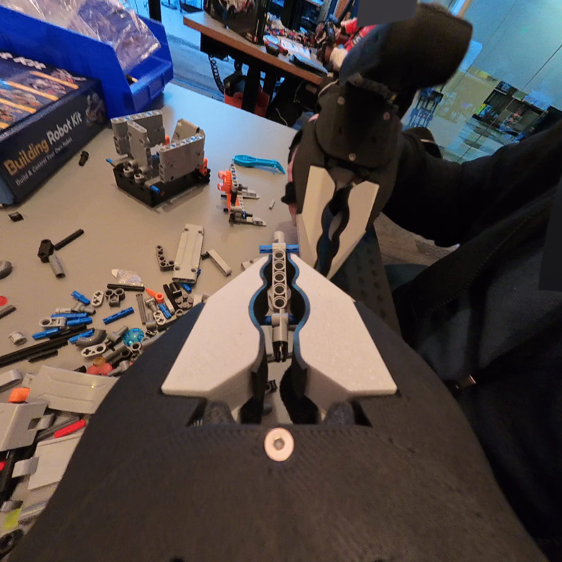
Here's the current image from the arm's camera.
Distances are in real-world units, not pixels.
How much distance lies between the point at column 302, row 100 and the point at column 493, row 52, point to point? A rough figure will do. Around 220 centimetres.
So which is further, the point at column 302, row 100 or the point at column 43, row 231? The point at column 302, row 100.
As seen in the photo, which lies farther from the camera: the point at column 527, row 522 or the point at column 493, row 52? The point at column 493, row 52.
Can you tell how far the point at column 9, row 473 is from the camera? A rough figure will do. Around 14 centimetres.
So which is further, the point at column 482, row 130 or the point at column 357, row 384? The point at column 482, row 130.
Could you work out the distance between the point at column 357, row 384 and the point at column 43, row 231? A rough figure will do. Around 32 centimetres.
